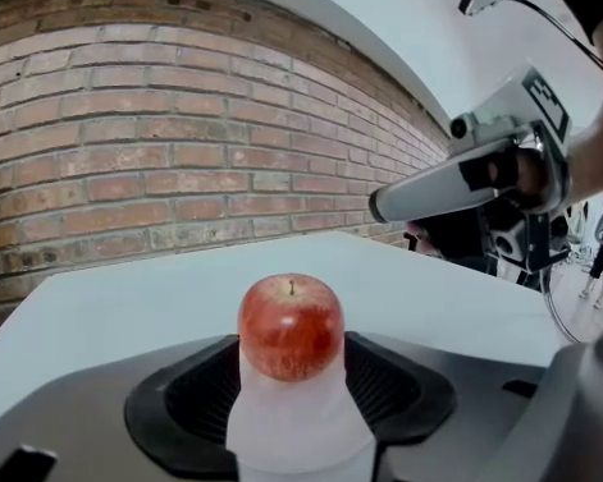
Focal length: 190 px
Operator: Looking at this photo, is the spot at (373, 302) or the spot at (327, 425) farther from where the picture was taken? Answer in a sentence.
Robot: The spot at (373, 302) lies farther out.
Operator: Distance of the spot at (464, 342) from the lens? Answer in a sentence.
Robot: The depth is 161 millimetres.
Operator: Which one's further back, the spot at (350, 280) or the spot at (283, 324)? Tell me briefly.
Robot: Probably the spot at (350, 280).
